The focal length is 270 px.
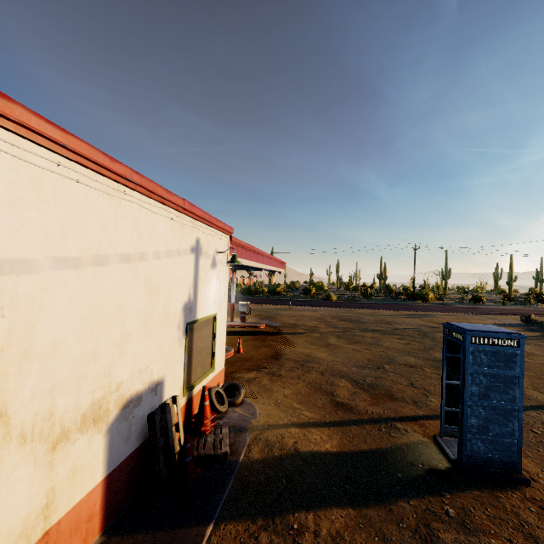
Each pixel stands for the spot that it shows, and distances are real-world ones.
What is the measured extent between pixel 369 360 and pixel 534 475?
6.92 meters

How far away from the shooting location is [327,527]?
3949 millimetres

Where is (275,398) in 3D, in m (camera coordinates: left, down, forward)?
(-0.11, 3.75, 8.07)

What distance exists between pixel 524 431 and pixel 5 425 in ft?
32.5

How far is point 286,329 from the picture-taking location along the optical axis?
18.8 meters

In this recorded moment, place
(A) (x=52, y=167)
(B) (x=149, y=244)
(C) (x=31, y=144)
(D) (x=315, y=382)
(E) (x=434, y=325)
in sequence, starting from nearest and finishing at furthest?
(C) (x=31, y=144), (A) (x=52, y=167), (B) (x=149, y=244), (D) (x=315, y=382), (E) (x=434, y=325)

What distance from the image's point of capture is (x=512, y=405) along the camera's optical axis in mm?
5031

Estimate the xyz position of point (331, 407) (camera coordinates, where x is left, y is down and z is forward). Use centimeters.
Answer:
(-169, 381, 765)

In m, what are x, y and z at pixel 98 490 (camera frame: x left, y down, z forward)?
(2.30, 2.88, 3.60)

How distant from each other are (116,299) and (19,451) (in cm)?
180

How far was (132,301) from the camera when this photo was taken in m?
4.11

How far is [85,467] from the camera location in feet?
11.1

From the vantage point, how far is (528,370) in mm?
11203

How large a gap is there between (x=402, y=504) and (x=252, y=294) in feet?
123

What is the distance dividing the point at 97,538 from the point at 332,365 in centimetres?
917

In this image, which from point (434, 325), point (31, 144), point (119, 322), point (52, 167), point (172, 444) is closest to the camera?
point (31, 144)

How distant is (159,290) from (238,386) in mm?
4342

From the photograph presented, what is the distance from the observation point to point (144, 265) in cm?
438

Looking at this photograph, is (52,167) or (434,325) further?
(434,325)

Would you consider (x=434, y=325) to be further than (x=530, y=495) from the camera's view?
Yes

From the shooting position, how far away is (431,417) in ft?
23.8

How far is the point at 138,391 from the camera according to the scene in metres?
4.33

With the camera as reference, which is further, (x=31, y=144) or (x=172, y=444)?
(x=172, y=444)
